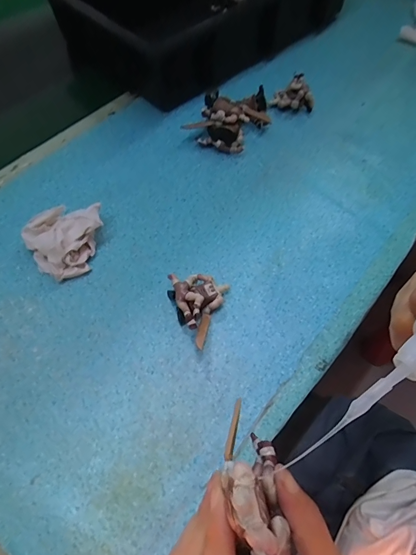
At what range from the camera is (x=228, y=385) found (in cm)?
32.2

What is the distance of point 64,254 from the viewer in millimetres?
345

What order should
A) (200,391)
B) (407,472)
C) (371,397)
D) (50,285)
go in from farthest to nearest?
(407,472) > (50,285) > (200,391) > (371,397)

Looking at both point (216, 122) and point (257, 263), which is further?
point (216, 122)

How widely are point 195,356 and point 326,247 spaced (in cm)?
18.6

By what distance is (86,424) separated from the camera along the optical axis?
0.303m

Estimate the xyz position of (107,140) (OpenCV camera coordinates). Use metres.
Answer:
(-0.135, -0.183, 0.469)

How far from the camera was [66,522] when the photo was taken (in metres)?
0.269

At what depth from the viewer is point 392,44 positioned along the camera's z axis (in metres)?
0.567

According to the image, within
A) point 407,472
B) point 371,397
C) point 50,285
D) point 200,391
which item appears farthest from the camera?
point 407,472

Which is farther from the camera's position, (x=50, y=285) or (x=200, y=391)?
(x=50, y=285)

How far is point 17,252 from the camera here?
38.1cm

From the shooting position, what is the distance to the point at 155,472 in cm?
28.8

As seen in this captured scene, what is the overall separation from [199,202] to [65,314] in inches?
7.74

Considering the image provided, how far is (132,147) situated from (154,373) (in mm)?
298

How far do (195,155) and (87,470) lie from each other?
1.213 ft

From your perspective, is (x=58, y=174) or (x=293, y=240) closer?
(x=293, y=240)

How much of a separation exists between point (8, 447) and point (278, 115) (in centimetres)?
49.3

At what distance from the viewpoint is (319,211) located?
40.3 centimetres

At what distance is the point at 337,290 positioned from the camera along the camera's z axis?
367 millimetres

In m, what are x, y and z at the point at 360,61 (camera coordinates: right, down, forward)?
(0.295, -0.417, 0.677)

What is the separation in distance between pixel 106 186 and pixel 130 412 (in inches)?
10.47

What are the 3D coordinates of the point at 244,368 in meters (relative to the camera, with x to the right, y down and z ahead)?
(0.035, 0.086, 0.332)
